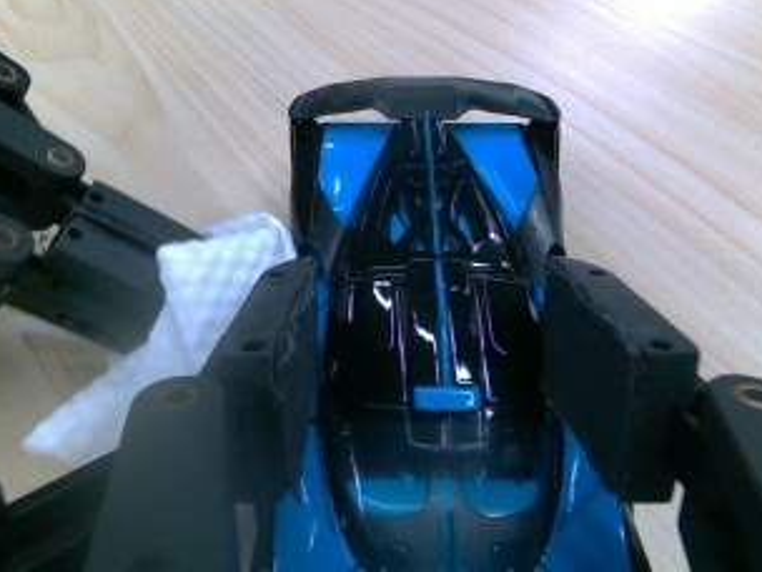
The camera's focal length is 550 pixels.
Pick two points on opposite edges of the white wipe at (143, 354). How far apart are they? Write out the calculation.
Actual span ~ 7.0 cm
Opposite edges: (57, 458), (259, 214)
Span in pixels = sqrt((259 - 57)**2 + (458 - 214)**2) = 317 px
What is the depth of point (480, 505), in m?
0.09
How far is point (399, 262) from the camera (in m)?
0.11
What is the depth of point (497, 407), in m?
0.09
